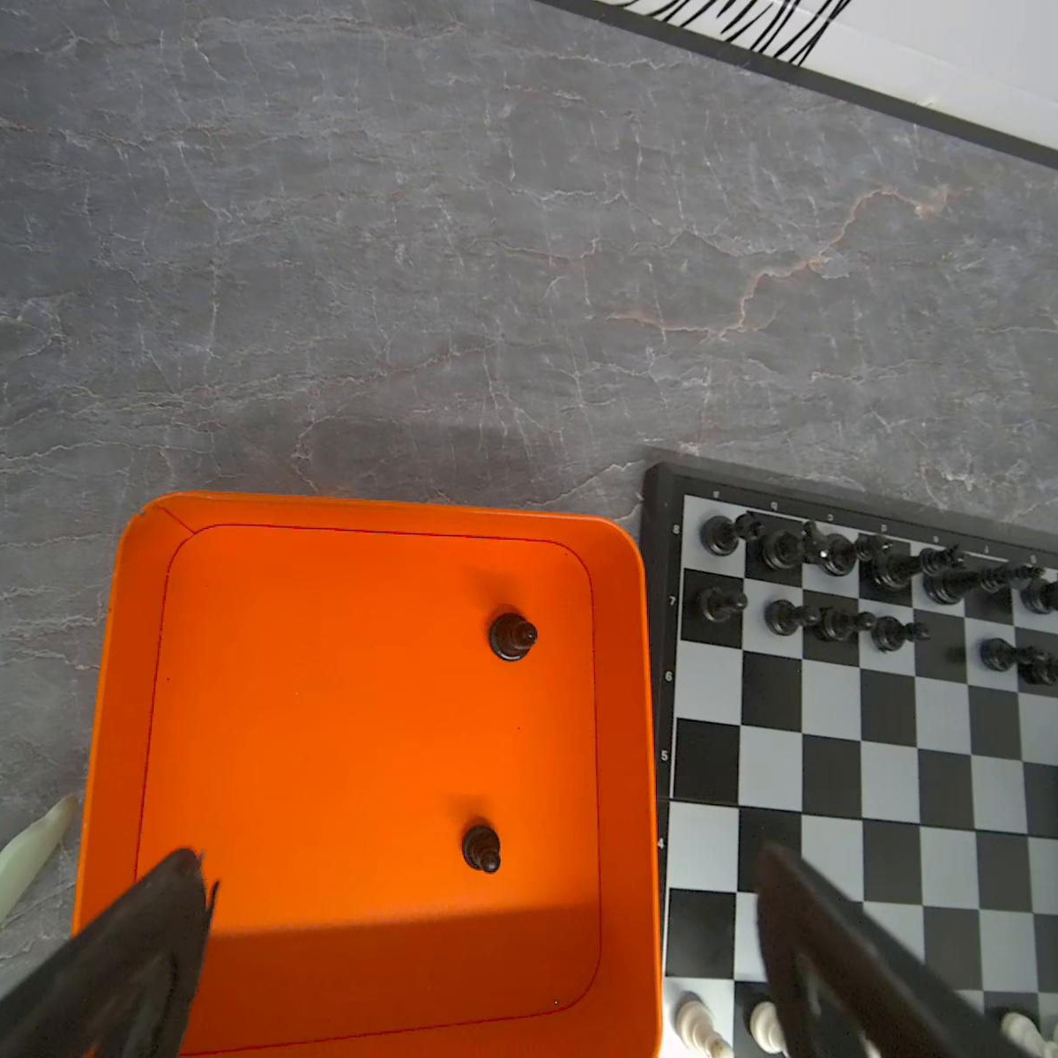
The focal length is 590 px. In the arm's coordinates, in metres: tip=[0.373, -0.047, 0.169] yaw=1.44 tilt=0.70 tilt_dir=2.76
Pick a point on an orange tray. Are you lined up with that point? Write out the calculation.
Orange tray: at (376, 915)
Spot straight below the gripper: (402, 754)
Error right in the picture ≈ -0.009 m
Error up in the picture ≈ -0.057 m
Picture right, in the arm's axes = (cos(yaw), sin(yaw)) = (cos(1.44), sin(1.44)) = (0.130, 0.991)
Picture up, in the arm's axes = (-sin(yaw), cos(yaw)) = (-0.991, 0.130)
Move = error right × picture right + error up × picture up = -0.009 × (0.130, 0.991) + (-0.057) × (-0.991, 0.130) = (0.055, -0.016) m
Goal = tip + move = (0.373, -0.047) + (0.055, -0.016) = (0.428, -0.063) m
Length of the move = √(0.055² + (-0.016)²) = 0.057 m
Lined up (within 0.02 m)? 0.057 ≥ 0.02, so no
